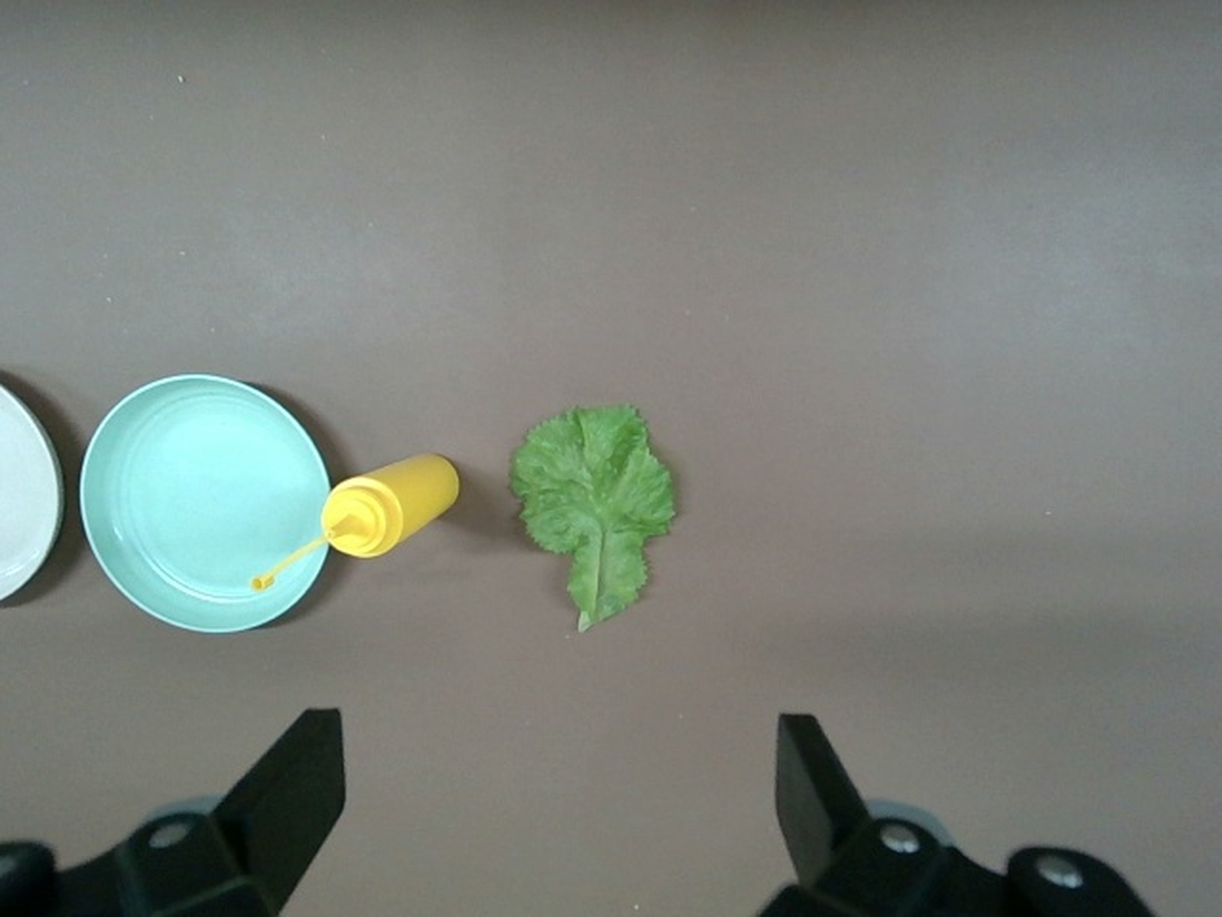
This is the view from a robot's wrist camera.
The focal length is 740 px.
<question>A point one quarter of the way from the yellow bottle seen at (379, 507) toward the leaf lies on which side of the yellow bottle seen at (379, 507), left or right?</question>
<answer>right</answer>
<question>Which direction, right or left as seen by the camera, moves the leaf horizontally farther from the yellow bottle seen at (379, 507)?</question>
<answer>right</answer>
